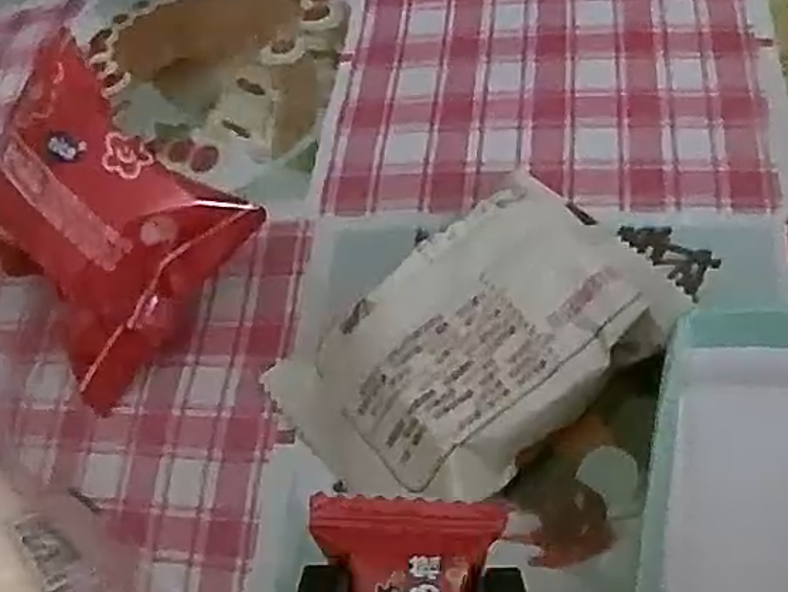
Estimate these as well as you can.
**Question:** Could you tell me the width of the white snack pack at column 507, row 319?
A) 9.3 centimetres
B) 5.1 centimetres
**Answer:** B

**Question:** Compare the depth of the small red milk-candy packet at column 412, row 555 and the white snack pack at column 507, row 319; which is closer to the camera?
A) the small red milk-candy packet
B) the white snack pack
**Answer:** A

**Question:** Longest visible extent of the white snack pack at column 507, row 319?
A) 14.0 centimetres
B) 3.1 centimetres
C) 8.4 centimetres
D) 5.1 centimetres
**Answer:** C

